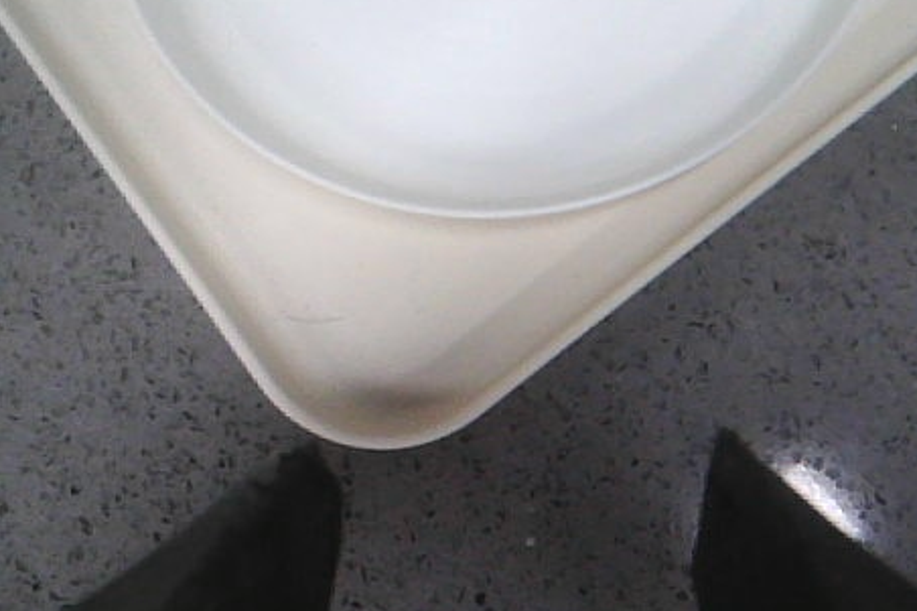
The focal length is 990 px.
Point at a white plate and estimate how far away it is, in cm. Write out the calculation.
Location: (491, 37)
Opposite edges: (155, 36), (834, 36)
Size in pixels = 834 - 155 = 679 px
True size ~ 15.8 cm
Distance from the camera = focal length * true size / size in pixels = 990 * 15.8 / 679 = 23.0 cm
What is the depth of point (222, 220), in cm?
23.8
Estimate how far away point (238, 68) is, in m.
0.24
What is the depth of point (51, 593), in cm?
22.6
